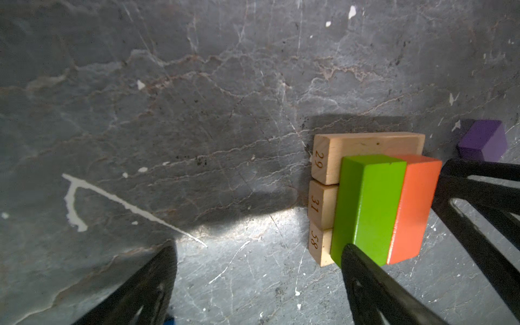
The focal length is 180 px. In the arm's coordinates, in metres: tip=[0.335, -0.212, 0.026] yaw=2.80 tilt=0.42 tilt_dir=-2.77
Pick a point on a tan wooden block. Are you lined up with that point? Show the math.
Tan wooden block: pixel (320, 211)
Where the gripper would land: (249, 239)
Gap right in the image: about 0.039 m
Gap up in the image: about 0.017 m
Image right, in the arm's axes = (cos(yaw), sin(yaw)) = (cos(2.80), sin(2.80)) = (-0.942, 0.335)
Image up, in the arm's axes = (-sin(yaw), cos(yaw)) = (-0.335, -0.942)
Move = gap right * image right + gap up * image up = 0.039 * (-0.942, 0.335) + 0.017 * (-0.335, -0.942) = (-0.042, -0.003) m
New position = tip + move = (0.335, -0.212) + (-0.042, -0.003) = (0.293, -0.215) m
Distance to move = sqrt((-0.042)^2 + (-0.003)^2) = 0.042 m
Lined up (within 0.02 m)? 0.042 >= 0.02, so no
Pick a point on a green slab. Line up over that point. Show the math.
Green slab: pixel (372, 174)
Where the gripper would land: (249, 239)
Gap right in the image: about 0.054 m
Gap up in the image: about 0.042 m
Image right, in the arm's axes = (cos(yaw), sin(yaw)) = (cos(2.80), sin(2.80)) = (-0.942, 0.335)
Image up, in the arm's axes = (-sin(yaw), cos(yaw)) = (-0.335, -0.942)
Move = gap right * image right + gap up * image up = 0.054 * (-0.942, 0.335) + 0.042 * (-0.335, -0.942) = (-0.065, -0.021) m
New position = tip + move = (0.335, -0.212) + (-0.065, -0.021) = (0.270, -0.233) m
Distance to move = sqrt((-0.065)^2 + (-0.021)^2) = 0.068 m
Lined up before moving (within 0.02 m)? 0.068 >= 0.02, so no
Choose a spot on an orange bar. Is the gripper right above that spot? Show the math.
Orange bar: pixel (423, 167)
Where the gripper would land: (249, 239)
Gap right in the image: about 0.091 m
Gap up in the image: about 0.042 m
Image right, in the arm's axes = (cos(yaw), sin(yaw)) = (cos(2.80), sin(2.80)) = (-0.942, 0.335)
Image up, in the arm's axes = (-sin(yaw), cos(yaw)) = (-0.335, -0.942)
Move = gap right * image right + gap up * image up = 0.091 * (-0.942, 0.335) + 0.042 * (-0.335, -0.942) = (-0.100, -0.009) m
New position = tip + move = (0.335, -0.212) + (-0.100, -0.009) = (0.235, -0.221) m
Distance to move = sqrt((-0.100)^2 + (-0.009)^2) = 0.100 m
Lined up (within 0.02 m)? 0.100 >= 0.02, so no
